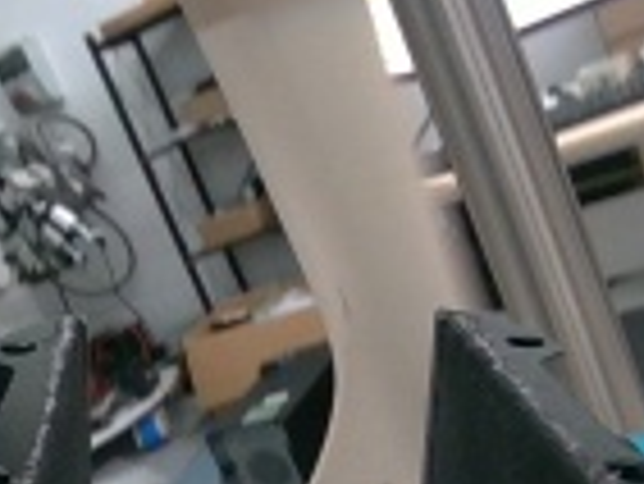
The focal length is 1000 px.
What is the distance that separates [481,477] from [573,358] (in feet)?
0.346

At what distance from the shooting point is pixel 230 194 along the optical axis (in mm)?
3476

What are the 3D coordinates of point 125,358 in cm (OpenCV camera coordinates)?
(-65.0, 38.4, 321.6)

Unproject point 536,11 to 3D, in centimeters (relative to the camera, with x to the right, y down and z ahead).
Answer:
(33.9, -36.9, 175.1)

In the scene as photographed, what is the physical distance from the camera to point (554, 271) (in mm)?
194

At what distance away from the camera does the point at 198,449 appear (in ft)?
9.099

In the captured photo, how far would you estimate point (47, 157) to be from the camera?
131.16 inches

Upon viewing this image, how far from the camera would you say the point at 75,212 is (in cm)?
321.2

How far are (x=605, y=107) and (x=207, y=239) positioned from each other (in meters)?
1.824

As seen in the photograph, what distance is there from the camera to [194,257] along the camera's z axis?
11.019 feet

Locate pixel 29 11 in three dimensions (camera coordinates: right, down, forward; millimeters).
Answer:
(-1011, -794, 3419)

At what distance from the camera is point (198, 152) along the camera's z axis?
3.461 metres

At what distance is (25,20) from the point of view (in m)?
3.431

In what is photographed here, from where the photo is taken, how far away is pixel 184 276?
351.7 centimetres

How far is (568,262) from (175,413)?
3001 millimetres
